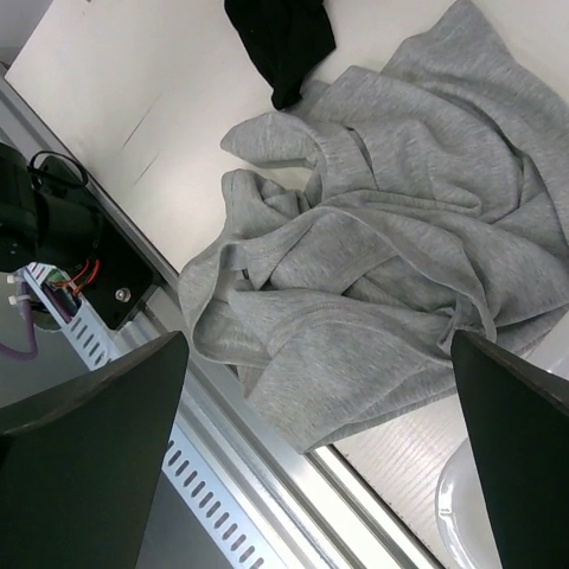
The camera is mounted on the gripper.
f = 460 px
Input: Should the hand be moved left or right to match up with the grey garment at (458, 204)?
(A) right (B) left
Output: (A) right
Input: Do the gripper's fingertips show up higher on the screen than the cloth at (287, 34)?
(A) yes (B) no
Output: (B) no
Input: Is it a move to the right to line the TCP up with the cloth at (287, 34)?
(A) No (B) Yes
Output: (A) No
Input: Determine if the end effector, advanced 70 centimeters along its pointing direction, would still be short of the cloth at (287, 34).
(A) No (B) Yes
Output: (A) No
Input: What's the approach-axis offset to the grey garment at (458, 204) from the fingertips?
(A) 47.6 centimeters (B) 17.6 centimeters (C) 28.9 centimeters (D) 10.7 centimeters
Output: (B) 17.6 centimeters
